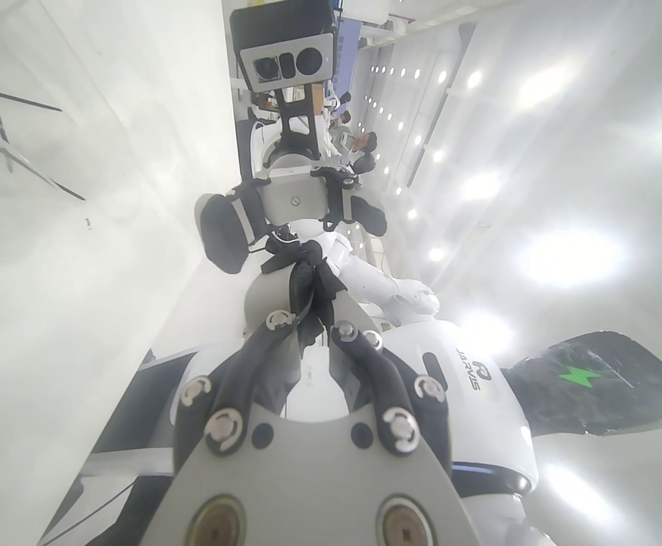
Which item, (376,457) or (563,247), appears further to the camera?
(563,247)

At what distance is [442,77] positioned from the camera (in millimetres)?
5101

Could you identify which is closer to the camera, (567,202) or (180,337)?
(180,337)

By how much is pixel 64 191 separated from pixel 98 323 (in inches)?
5.63

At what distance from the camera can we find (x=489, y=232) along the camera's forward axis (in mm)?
4441

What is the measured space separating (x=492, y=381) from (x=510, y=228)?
16.279 feet

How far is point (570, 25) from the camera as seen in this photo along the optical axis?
3.28 m

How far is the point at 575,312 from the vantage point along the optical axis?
342.4 cm

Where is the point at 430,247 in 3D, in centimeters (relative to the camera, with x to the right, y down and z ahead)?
(274.4, -58.5, 564.5)

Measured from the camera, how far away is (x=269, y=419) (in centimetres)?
6.2

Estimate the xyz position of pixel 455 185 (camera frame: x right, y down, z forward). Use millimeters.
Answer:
(2964, -1853, 4980)

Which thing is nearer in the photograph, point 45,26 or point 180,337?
point 45,26

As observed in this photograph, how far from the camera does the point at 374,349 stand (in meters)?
0.09

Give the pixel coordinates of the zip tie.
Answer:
(301,300)

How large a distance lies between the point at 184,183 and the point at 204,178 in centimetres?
8.2

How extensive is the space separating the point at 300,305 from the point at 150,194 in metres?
0.34

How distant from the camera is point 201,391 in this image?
7.0cm

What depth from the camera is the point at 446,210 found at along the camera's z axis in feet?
17.08
